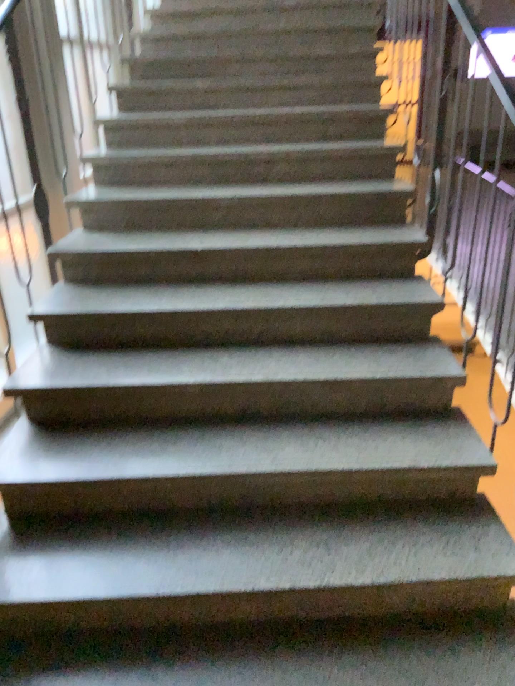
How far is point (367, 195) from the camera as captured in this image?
104 inches

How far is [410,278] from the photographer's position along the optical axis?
245 centimetres

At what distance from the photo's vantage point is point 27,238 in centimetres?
220

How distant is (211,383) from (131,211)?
3.66ft

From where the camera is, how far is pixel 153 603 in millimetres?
1597

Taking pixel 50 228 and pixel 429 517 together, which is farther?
pixel 50 228

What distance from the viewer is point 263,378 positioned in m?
2.01

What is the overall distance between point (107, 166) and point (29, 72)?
2.58 feet

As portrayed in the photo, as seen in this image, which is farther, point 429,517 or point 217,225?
point 217,225

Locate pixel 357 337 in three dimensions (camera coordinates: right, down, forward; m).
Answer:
(0.40, 0.01, 2.27)

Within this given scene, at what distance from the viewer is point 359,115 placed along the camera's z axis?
305 cm

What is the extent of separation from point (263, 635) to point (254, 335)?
1080 mm

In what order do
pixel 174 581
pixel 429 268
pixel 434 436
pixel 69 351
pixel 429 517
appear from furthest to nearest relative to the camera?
pixel 429 268
pixel 69 351
pixel 434 436
pixel 429 517
pixel 174 581

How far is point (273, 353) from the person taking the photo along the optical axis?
2174 mm

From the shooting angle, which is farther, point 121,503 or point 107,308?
point 107,308

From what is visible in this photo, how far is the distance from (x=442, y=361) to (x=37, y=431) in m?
1.47

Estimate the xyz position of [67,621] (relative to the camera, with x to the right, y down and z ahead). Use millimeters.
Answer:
(-531, 804, 1614)

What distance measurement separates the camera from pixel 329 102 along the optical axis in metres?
3.13

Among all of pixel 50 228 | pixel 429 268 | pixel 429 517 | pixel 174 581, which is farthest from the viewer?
pixel 50 228

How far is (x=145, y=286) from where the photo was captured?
8.03 ft

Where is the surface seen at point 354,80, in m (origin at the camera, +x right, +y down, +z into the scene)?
(0.55, -1.43, 3.22)

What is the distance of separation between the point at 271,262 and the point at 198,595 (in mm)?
1393

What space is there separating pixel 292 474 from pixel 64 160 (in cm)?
244
